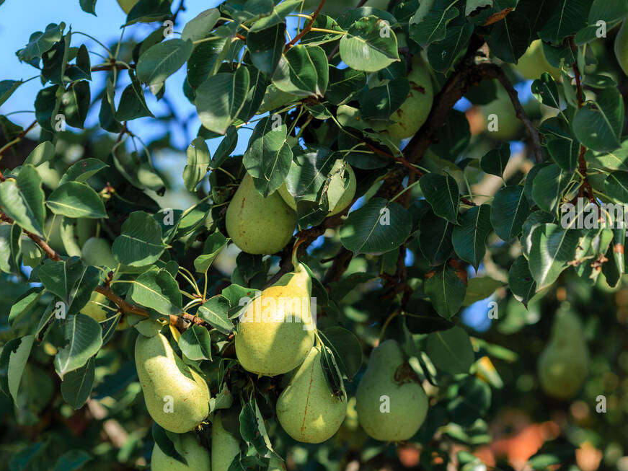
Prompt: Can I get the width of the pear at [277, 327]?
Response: 7.1 centimeters

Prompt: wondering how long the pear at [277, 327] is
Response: 10.7 centimeters

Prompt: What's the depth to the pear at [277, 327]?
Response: 115.1 centimeters

